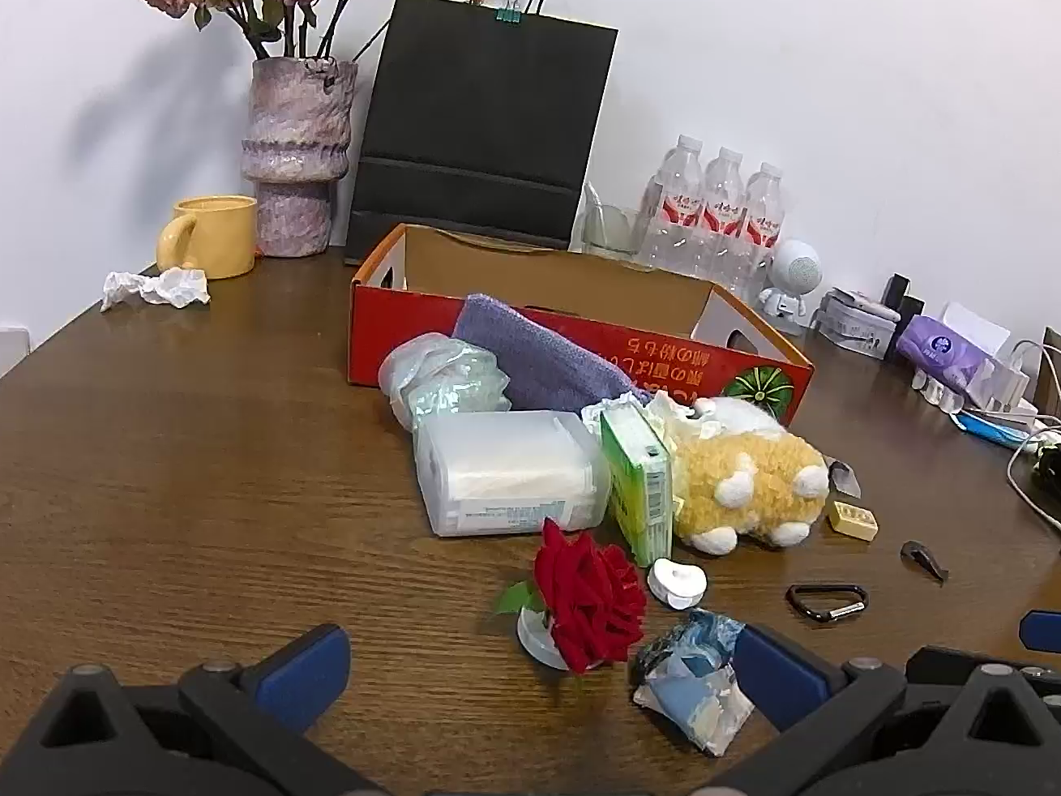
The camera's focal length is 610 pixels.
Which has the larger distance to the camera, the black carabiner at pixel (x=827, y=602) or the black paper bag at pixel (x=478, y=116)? It would be the black paper bag.
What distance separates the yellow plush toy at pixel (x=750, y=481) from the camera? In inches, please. Roughly 12 in from the viewpoint.
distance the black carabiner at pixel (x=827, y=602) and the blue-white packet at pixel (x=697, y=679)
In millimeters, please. Just about 134 mm.
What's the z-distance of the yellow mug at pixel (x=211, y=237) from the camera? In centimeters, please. 51 cm.
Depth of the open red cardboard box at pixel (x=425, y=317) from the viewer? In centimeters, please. It's roughly 37 cm from the lens.
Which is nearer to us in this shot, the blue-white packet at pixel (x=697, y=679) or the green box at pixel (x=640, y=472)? The blue-white packet is nearer.
